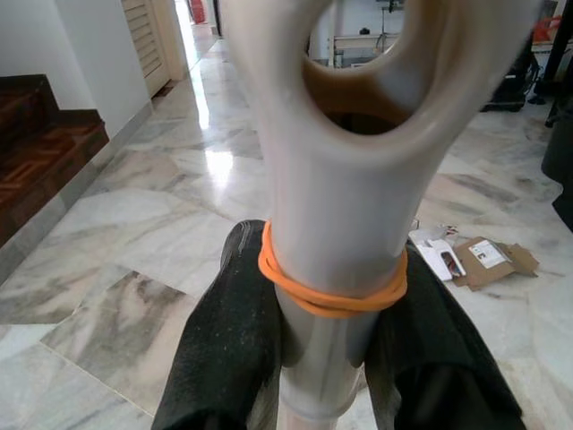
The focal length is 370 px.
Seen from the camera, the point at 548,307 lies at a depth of 100.3 centimetres.
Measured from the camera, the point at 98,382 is 89.5 centimetres away.
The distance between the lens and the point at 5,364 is 94.8 centimetres.
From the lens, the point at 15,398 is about 87.6 centimetres away.
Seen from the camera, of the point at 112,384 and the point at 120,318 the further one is the point at 120,318.
